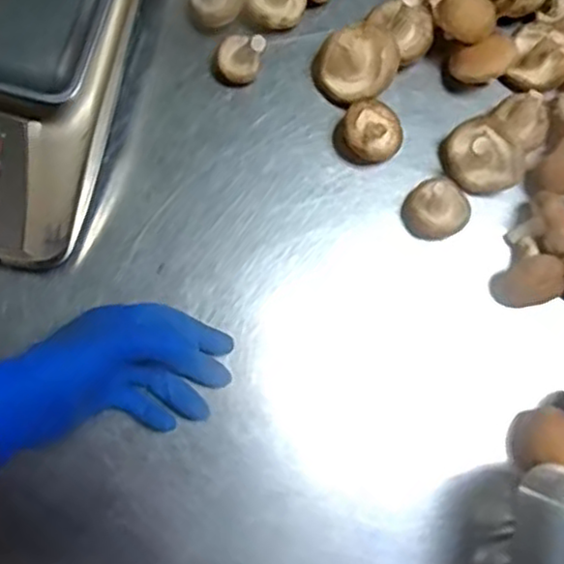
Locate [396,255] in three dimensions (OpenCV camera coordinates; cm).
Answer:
(8.5, -2.1, 54.5)

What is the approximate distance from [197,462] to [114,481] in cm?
6.1

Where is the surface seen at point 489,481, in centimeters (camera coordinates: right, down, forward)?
(14.2, 13.8, 52.2)

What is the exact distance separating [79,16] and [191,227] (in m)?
0.174

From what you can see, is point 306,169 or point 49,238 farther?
point 306,169

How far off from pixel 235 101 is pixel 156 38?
0.295ft

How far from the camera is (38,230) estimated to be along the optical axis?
47.3 cm

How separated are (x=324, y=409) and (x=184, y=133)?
0.773ft

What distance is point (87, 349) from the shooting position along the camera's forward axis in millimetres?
424

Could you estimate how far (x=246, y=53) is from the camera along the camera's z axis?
0.525 meters

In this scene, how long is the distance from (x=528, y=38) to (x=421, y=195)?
157 millimetres

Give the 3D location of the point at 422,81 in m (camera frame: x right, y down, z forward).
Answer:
(0.110, -0.162, 0.564)

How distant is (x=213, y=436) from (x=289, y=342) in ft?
0.287

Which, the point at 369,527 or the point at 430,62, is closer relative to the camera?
the point at 369,527

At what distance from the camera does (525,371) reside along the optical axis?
21.52 inches

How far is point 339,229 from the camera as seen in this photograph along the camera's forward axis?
0.538m

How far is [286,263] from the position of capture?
52.8 cm

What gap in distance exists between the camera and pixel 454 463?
526 mm

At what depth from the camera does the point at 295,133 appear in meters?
0.542

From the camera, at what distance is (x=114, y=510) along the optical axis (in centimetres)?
49.3
